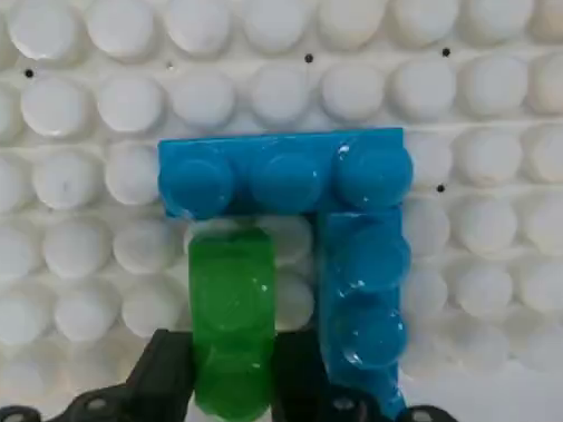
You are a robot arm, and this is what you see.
Q: What's the camera depth reading for the surface at (485, 6) in mm?
A: That's 181 millimetres.
Q: What's the camera depth reading for the surface at (64, 164) in mm?
A: That's 181 millimetres.
Q: What's the camera depth reading for the surface at (339, 150) in mm?
A: That's 161 millimetres.
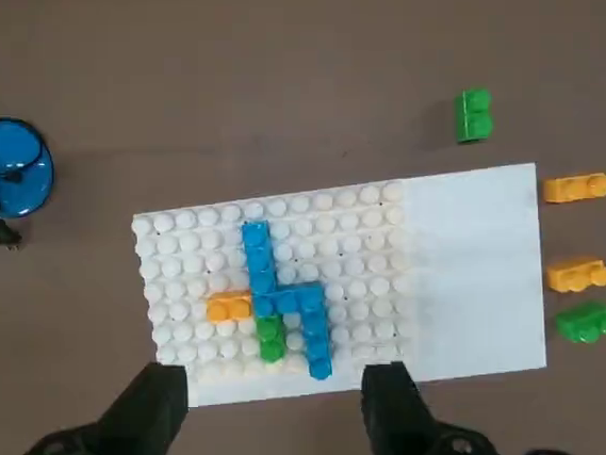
Q: What's the camera depth reading for the surface at (99, 314) in mm?
A: That's 618 millimetres.
Q: What's the camera depth reading for the surface at (275, 322) in mm?
A: That's 547 millimetres.
Q: What's the camera depth reading for the surface at (29, 425) in mm?
A: That's 637 millimetres.
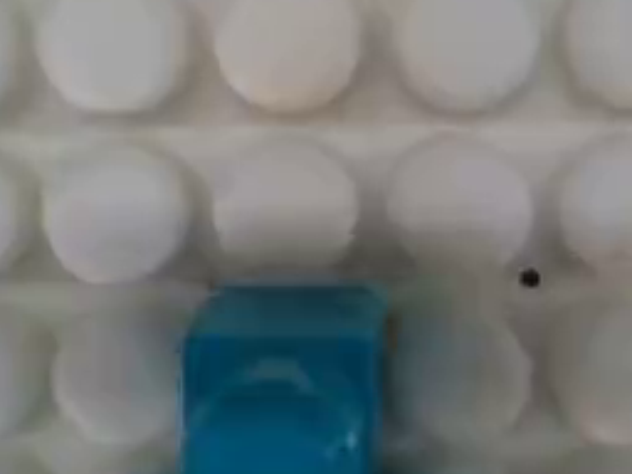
Q: What's the camera depth reading for the surface at (448, 238) in mm?
A: That's 174 millimetres.
Q: What's the camera depth reading for the surface at (487, 396) in mm?
A: That's 177 millimetres.
Q: What's the camera depth reading for the surface at (107, 198) in mm?
A: That's 176 millimetres.
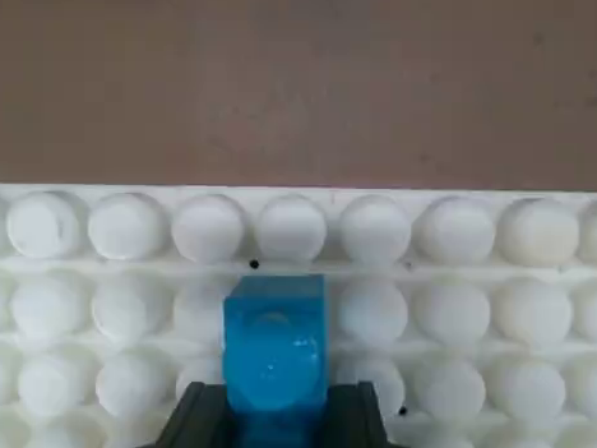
Q: What's the camera depth reading for the surface at (456, 82) in mm?
A: That's 215 millimetres.
Q: What's the camera depth reading for the surface at (430, 271) in mm?
A: That's 192 millimetres.
Q: What's the camera depth reading for the surface at (3, 429) in mm?
A: That's 200 millimetres.
